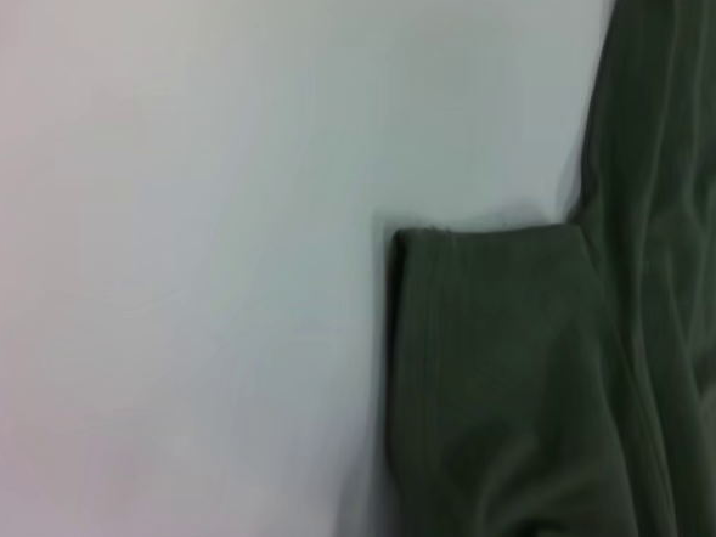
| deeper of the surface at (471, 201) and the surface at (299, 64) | the surface at (471, 201) |
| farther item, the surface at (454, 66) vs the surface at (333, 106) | the surface at (454, 66) |
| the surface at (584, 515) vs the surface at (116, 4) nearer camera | the surface at (116, 4) |
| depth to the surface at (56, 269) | 14.8 centimetres |
